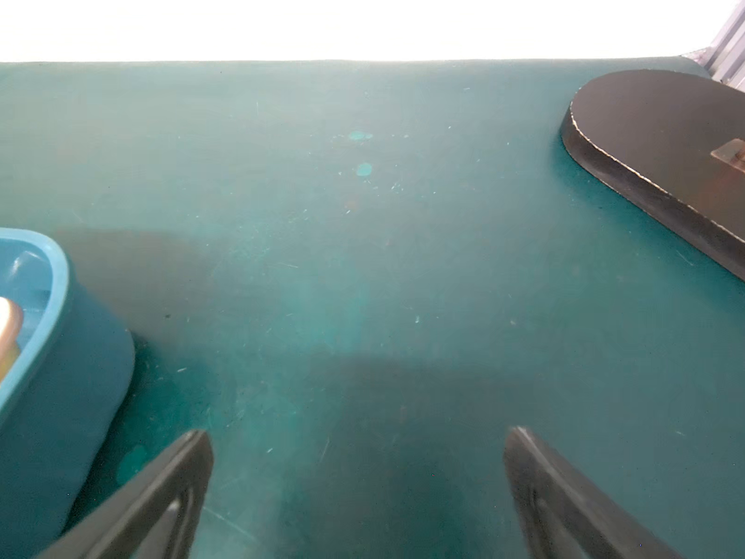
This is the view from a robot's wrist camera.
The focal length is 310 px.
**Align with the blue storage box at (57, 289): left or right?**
Left

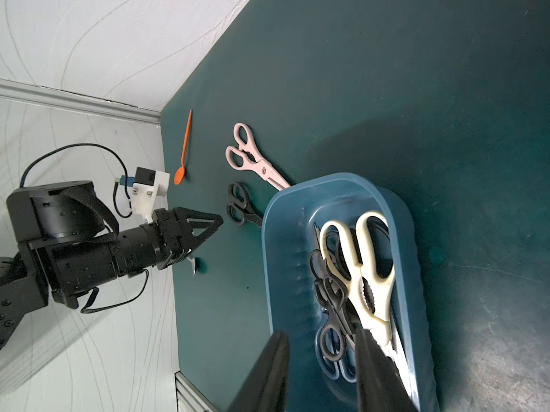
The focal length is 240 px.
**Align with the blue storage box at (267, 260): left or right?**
Left

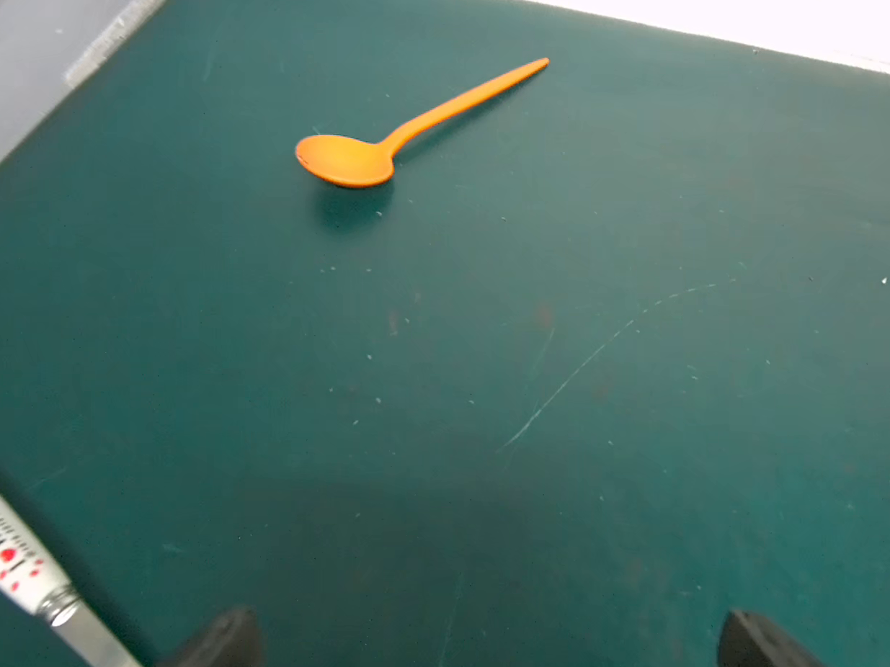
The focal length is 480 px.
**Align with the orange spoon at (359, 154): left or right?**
Left

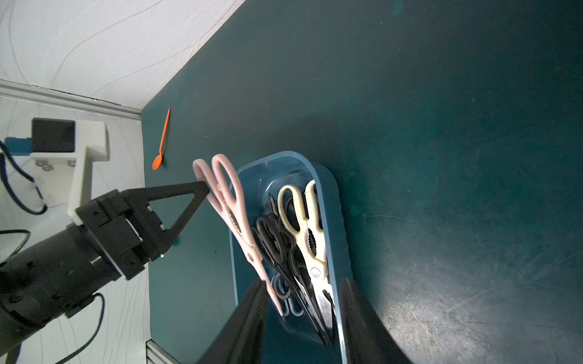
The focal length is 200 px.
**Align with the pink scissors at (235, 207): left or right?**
Left

